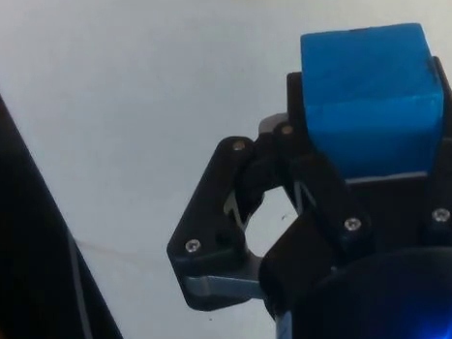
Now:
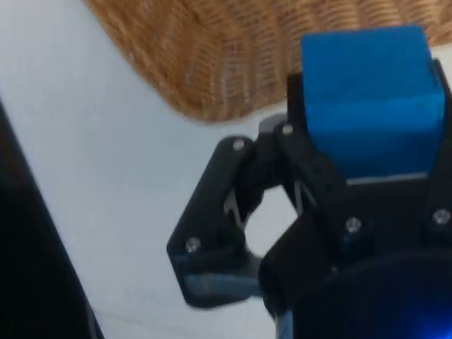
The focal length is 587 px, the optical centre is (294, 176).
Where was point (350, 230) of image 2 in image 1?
moved
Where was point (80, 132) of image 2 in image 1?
[27, 4]
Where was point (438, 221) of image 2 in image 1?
moved
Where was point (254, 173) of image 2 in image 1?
moved
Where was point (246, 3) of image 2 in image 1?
out of view
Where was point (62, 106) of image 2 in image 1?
out of view
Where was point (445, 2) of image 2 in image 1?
out of view
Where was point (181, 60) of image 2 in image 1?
out of view
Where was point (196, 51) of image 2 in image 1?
out of view
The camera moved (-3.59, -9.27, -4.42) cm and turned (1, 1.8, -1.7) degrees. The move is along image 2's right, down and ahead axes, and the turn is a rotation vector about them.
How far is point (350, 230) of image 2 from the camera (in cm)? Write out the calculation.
In image 1: it moved, so can't triangulate
Estimated depth ≈ 13.3 cm
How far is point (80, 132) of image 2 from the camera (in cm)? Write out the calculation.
In image 1: (27, 4)
Lens distortion: small
Corrected for the turn = (27, 4) rotated by (-1, -1.8, 1.7) degrees = (11, 4)
Parallax in y = 4 - 132 = -128 px
Pixels from centre = 4 - 176 = -172 px
Depth = (focal length × move down - pixels from centre × move ahead) / parallax = (587 × (-9.27) - (-172) × (-4.42)) / (-128) = (-5441.49 - 760.24) / (-128) = -6201.73 / (-128) = 48.5 cm
